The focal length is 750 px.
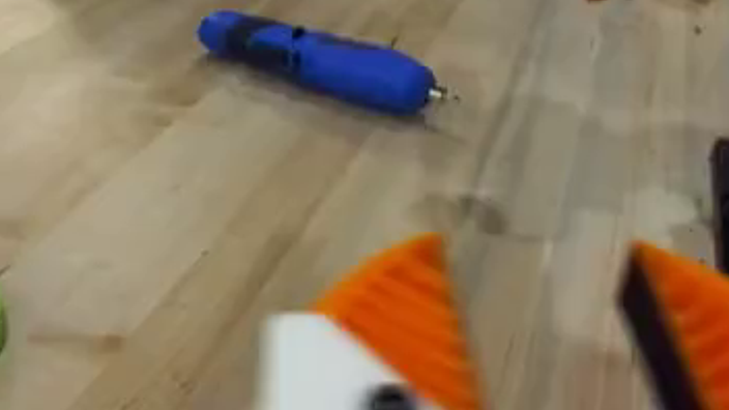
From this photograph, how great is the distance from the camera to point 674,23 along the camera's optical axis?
2.628 ft

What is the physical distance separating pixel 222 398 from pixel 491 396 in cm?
13.1

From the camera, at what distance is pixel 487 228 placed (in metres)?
0.48

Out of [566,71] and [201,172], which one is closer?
[201,172]

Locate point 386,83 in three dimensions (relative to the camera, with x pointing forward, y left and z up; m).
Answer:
(0.565, -0.016, 0.090)

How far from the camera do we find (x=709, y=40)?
30.33 inches

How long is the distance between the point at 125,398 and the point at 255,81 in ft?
1.09

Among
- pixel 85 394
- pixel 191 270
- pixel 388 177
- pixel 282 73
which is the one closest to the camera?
pixel 85 394

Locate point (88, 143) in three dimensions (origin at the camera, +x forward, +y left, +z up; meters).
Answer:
(0.526, 0.193, 0.043)

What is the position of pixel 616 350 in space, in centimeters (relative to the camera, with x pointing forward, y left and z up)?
(39.9, -13.3, -7.7)

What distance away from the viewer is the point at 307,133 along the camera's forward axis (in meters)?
0.56

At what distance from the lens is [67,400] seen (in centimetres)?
34.7

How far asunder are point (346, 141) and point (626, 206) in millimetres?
200

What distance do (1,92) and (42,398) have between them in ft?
1.04

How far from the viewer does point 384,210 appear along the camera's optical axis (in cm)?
49.0

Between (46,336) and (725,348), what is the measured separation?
0.34 meters

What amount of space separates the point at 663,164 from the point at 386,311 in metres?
0.48

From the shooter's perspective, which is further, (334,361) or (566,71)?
(566,71)

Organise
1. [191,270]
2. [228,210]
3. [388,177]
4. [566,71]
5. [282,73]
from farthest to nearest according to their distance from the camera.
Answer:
[566,71], [282,73], [388,177], [228,210], [191,270]

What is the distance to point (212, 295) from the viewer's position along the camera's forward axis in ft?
1.35

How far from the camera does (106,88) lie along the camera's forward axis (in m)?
0.59

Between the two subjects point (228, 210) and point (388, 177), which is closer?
point (228, 210)

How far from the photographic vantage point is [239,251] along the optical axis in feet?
1.46
